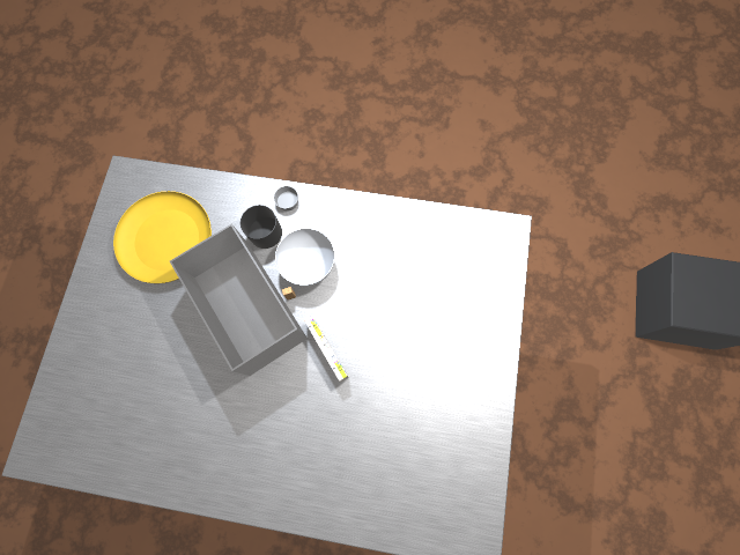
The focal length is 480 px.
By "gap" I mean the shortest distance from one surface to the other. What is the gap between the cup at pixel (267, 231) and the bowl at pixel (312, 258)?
about 26 millimeters
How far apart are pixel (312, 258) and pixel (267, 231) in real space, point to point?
about 134 millimeters
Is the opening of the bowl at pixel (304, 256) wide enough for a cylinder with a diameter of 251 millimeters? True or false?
false
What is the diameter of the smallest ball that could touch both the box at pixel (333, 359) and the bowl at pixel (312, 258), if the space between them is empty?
about 70 millimeters
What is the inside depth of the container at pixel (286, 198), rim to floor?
about 22 millimeters
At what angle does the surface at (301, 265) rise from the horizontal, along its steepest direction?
about 2°
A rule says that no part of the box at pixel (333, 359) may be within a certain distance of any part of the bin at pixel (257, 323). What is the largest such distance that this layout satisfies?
about 16 millimeters
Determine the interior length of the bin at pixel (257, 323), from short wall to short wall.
about 277 millimeters
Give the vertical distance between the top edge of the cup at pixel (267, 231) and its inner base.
about 69 millimeters
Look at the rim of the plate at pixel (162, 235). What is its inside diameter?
about 238 millimeters
